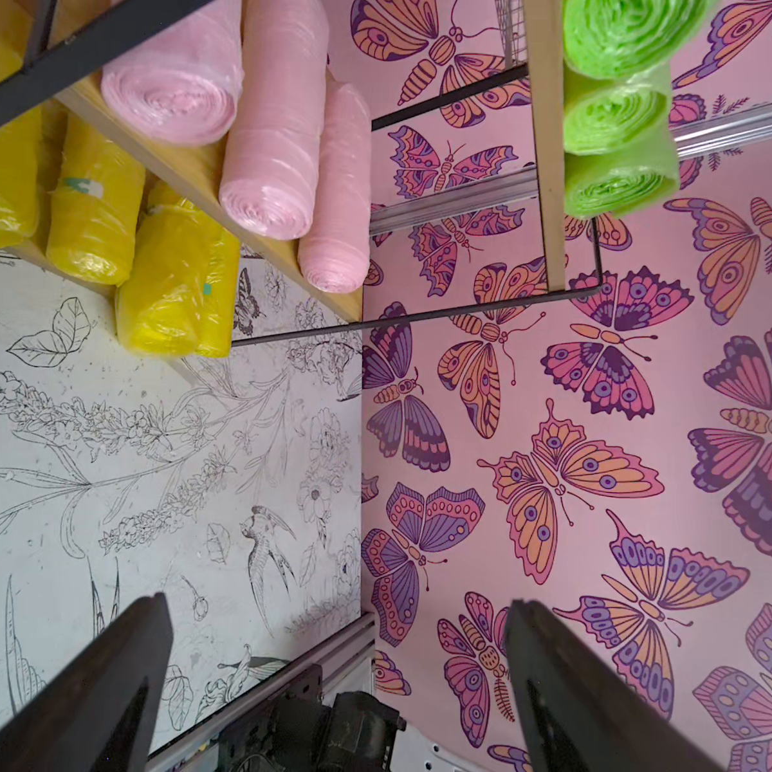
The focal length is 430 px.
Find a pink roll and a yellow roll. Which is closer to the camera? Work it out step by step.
Pink roll: pixel (171, 87), depth ≈ 17.6 cm
Yellow roll: pixel (98, 194), depth ≈ 30.9 cm
Depths: 17.6 < 30.9
Closer to the camera: pink roll
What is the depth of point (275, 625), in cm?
53.7
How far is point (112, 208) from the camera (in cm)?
31.6
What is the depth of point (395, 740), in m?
0.456
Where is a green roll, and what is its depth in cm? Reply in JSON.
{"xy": [621, 181], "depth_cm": 24.8}
